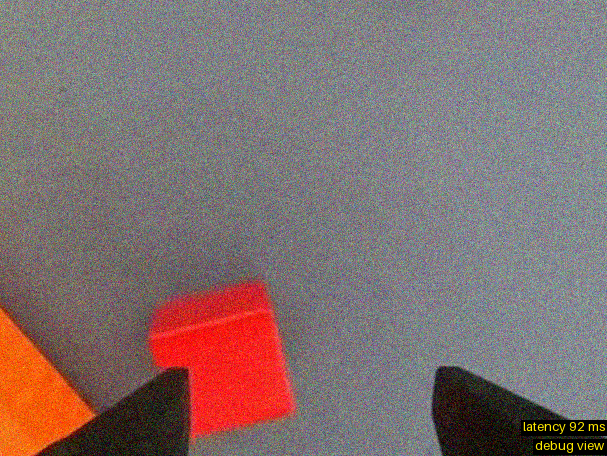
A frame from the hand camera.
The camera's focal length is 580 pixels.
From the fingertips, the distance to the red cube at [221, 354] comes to 1.4 inches.
